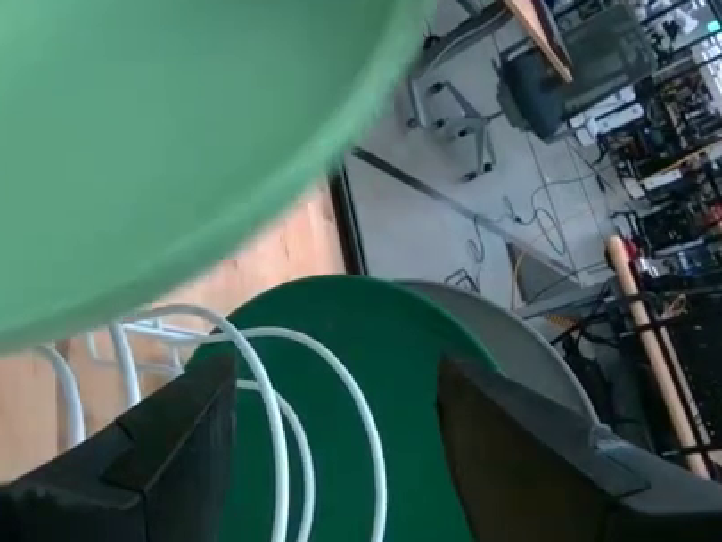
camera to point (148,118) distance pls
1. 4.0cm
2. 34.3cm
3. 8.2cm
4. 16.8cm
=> 4
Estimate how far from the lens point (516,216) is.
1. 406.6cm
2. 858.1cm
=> 1
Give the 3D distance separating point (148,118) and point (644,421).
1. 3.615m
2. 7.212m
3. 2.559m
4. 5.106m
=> 3
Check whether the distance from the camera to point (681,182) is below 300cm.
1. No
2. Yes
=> 1
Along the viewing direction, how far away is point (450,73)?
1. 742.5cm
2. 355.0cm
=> 2
